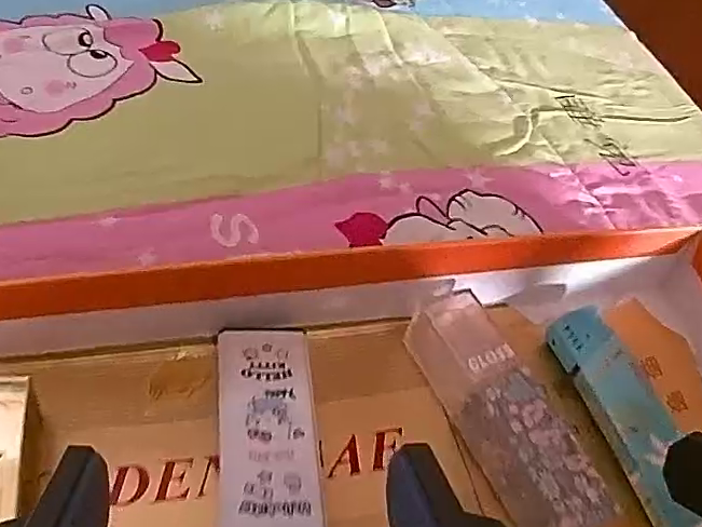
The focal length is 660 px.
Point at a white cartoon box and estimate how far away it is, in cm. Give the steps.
Position in the image: (276, 474)
Opposite edges: (219, 478), (323, 468)
Apparent span = sqrt((323 - 219)^2 + (478 - 468)^2) = 104 px
True span: about 2.5 cm
Distance from the camera = focal length * true span / apparent span = 660 * 2.5 / 104 = 15.9 cm
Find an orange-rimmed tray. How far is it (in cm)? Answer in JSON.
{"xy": [152, 282], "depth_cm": 17.0}
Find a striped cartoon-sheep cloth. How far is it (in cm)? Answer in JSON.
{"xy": [152, 96], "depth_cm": 26.6}
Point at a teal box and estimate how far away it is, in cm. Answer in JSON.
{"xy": [616, 420], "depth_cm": 17.2}
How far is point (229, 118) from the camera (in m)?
0.26
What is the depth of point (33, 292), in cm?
16.4
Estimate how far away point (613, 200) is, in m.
0.26
